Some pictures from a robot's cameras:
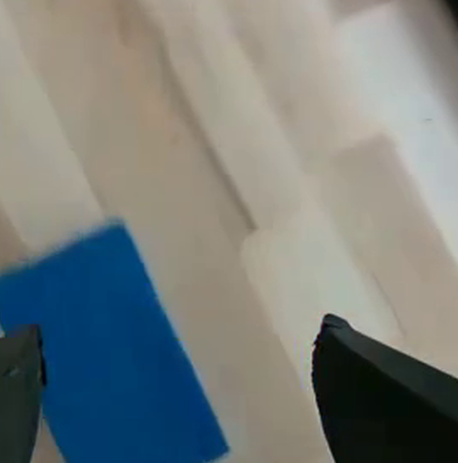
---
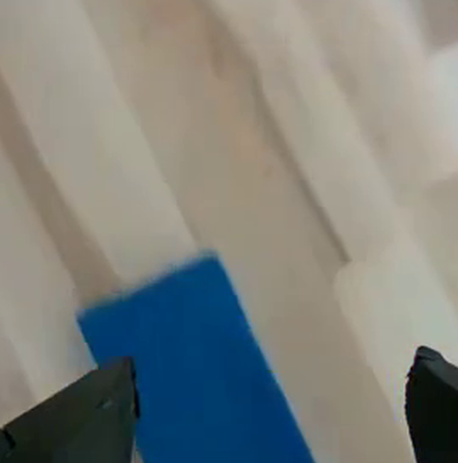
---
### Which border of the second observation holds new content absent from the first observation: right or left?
left

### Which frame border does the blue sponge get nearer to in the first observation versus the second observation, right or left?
left

